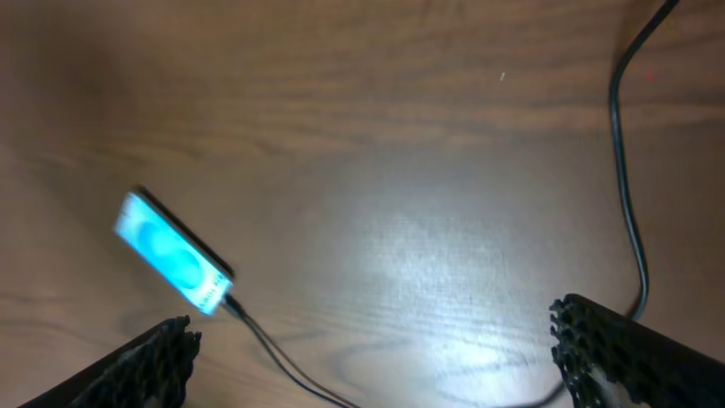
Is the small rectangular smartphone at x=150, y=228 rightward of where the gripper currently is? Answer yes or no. no
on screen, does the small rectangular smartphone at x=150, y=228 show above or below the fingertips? above
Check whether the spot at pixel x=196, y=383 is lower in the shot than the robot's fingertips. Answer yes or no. yes
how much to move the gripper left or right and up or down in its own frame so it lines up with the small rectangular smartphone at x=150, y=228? left 228 millimeters; down 119 millimeters
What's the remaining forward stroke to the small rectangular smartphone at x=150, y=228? 275 millimeters
